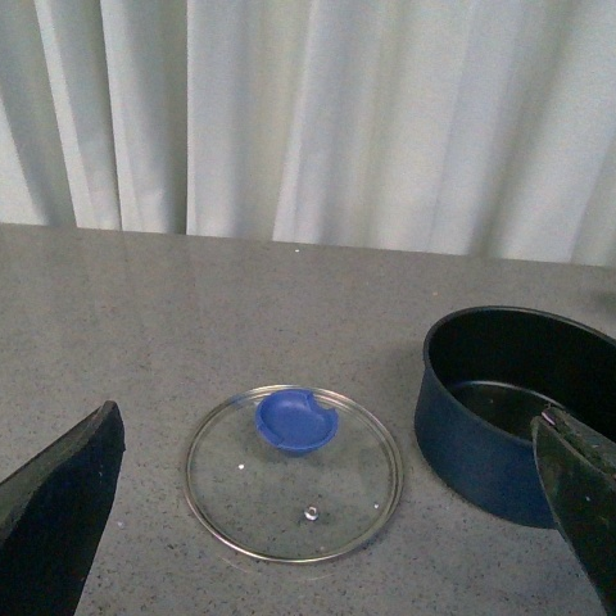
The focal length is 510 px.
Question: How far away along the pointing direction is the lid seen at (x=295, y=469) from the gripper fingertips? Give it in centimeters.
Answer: ~21 centimeters

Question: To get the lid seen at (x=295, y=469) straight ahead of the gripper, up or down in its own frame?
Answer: down

